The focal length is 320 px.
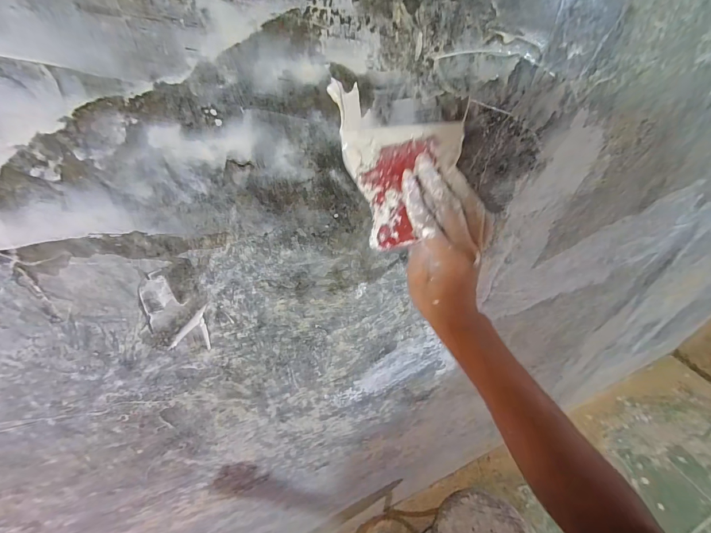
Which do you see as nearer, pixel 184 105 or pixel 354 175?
pixel 184 105

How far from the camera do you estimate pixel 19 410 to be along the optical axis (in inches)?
11.86

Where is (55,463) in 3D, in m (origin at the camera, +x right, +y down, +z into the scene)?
(-0.343, 0.225, 0.371)

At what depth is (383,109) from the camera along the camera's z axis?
0.873 ft

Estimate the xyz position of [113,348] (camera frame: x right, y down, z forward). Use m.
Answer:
(-0.227, 0.077, 0.305)

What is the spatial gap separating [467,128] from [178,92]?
24.6 centimetres

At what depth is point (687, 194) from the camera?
2.064 ft

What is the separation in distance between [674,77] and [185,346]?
2.127 ft

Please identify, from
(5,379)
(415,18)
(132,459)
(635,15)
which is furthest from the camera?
(132,459)

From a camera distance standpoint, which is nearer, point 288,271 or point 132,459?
point 288,271

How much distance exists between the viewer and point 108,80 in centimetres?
18.8

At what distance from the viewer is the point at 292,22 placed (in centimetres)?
20.7

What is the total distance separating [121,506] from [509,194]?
0.71 metres

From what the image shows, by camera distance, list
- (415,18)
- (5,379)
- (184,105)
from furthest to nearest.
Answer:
(5,379) > (415,18) > (184,105)

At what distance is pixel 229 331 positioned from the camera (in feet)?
1.16

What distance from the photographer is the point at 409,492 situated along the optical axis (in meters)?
1.37

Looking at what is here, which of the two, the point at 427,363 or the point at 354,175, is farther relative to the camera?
the point at 427,363

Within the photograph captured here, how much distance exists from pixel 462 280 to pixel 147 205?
0.866 ft

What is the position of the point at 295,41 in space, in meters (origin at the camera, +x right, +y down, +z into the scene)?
(-0.039, -0.148, 0.214)

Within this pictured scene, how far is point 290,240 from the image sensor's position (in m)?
0.31

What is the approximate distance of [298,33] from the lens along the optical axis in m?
0.21

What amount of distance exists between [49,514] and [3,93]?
52.9 centimetres

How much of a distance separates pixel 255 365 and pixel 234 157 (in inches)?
10.55
